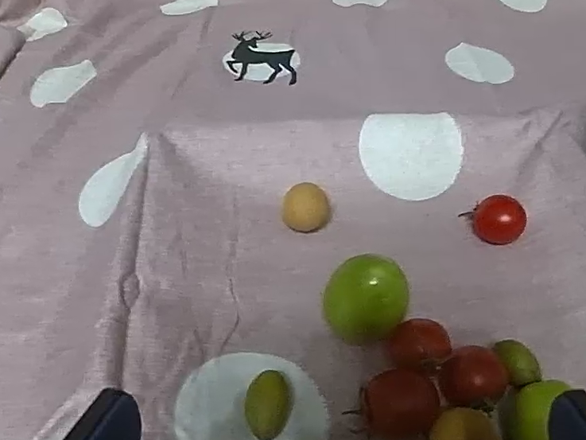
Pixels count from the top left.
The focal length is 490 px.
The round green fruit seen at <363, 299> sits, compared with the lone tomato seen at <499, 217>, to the left in the photo.
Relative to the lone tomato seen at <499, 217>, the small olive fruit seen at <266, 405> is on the left in the image.
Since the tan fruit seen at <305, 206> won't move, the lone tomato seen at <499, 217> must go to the left in the image to meet it.
